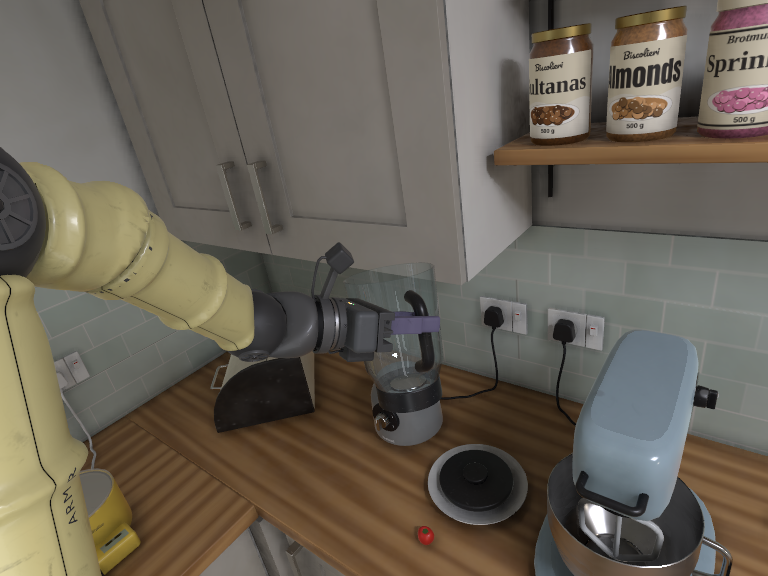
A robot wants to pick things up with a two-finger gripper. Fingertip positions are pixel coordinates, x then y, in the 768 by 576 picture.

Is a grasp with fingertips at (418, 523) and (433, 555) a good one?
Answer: Yes

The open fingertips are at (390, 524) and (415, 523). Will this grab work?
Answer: No

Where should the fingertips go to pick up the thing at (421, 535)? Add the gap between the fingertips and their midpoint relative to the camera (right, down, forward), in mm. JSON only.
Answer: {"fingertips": [[413, 541], [439, 537]], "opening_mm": 48, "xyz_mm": [78, 466, 853]}

